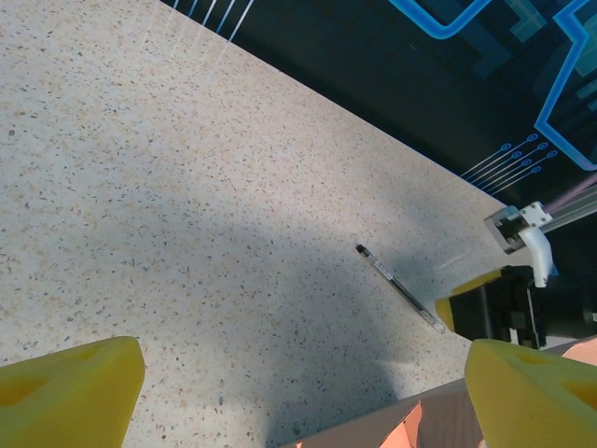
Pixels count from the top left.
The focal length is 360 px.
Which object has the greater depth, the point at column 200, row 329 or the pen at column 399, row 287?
the pen at column 399, row 287
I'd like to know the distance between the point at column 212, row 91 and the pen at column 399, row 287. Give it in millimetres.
299 millimetres
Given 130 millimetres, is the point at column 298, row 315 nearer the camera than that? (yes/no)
no
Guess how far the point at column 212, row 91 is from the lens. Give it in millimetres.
388 millimetres
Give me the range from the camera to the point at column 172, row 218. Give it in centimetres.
29 centimetres
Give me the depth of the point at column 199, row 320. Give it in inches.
10 inches
